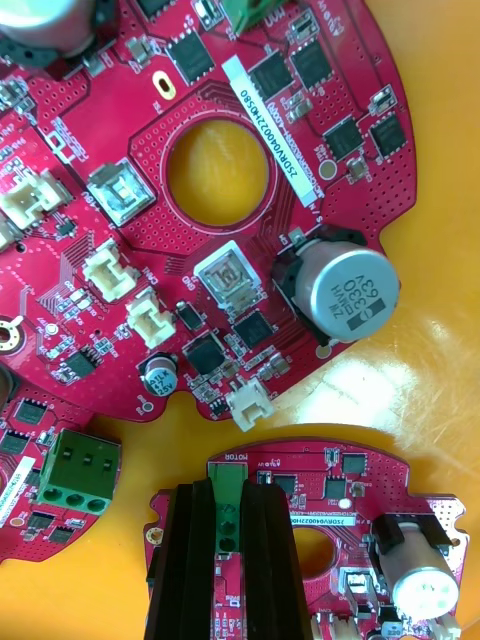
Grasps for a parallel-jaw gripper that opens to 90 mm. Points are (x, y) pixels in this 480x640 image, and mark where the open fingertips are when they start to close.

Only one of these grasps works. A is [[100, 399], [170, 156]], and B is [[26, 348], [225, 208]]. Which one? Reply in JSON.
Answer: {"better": "B", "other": "blocked"}

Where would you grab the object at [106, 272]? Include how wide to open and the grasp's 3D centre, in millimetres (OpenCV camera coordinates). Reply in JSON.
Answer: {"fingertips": [[68, 335], [197, 240]], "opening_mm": 30, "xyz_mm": [-18, -4, 72]}

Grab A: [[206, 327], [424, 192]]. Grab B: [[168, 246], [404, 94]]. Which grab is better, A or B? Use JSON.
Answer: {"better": "A", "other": "misses"}

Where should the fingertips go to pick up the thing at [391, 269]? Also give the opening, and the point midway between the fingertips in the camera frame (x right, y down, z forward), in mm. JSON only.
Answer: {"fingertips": [[195, 351], [446, 190]], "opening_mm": 57, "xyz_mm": [17, -8, 75]}

